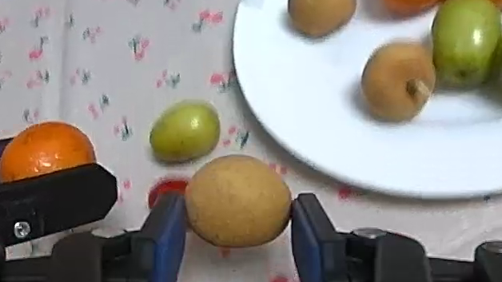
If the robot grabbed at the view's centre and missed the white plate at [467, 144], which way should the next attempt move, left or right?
right
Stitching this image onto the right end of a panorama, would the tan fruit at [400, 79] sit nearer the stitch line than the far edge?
no
